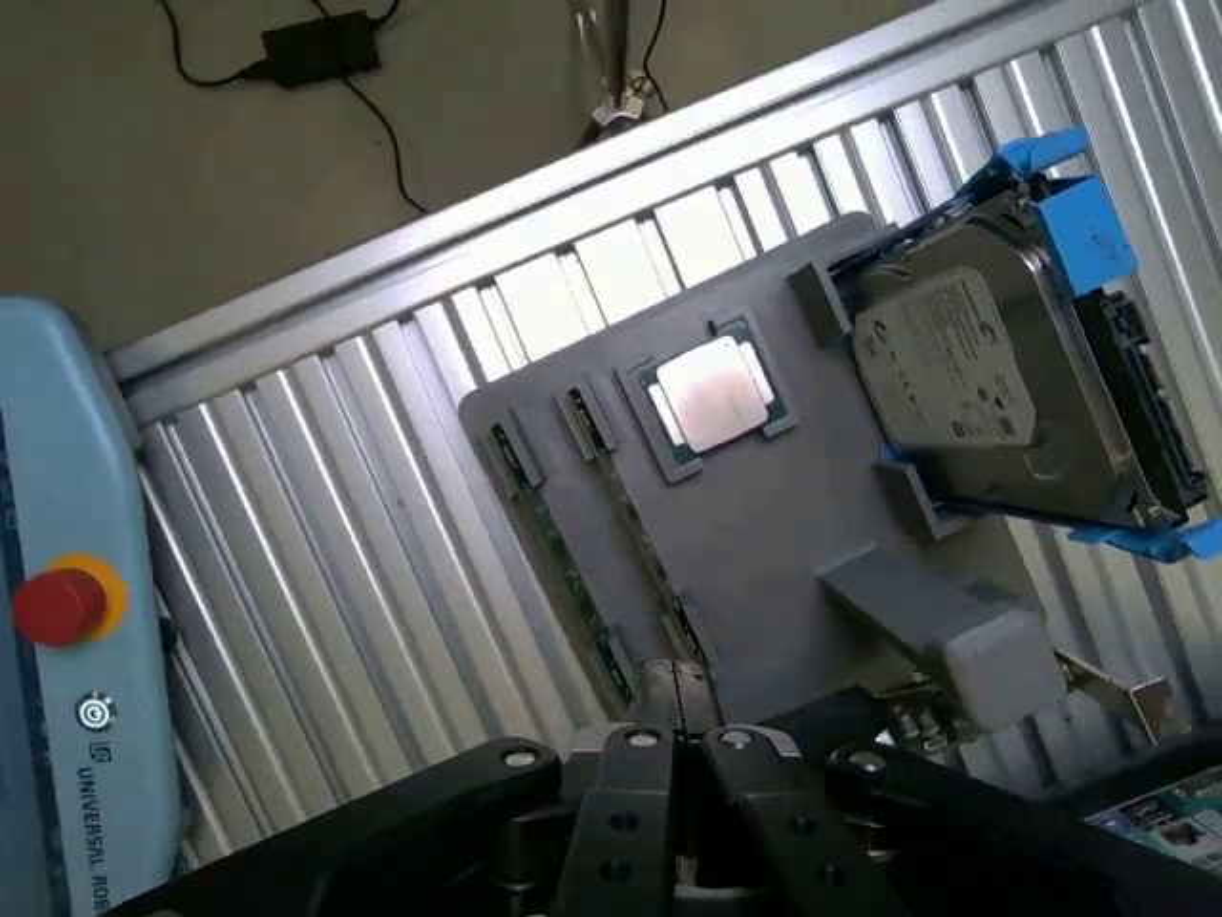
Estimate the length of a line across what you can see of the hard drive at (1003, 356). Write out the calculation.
True size ≈ 10.0 cm
Edge pixels: (938, 225), (1085, 521)
Size in pixels = √((1085 - 938)² + (521 - 225)²) = 330 px
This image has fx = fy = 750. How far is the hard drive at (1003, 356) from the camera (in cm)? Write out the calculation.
Depth = focal length · true size / size in pixels = 750 · 10.0 / 330 = 22.7 cm
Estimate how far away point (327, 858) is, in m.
0.080
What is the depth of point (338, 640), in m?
0.355
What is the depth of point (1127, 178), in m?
0.346
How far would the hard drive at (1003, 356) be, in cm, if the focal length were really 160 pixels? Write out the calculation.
Depth = focal length · true size / size in pixels = 160 · 10.0 / 330 = 4.8 cm
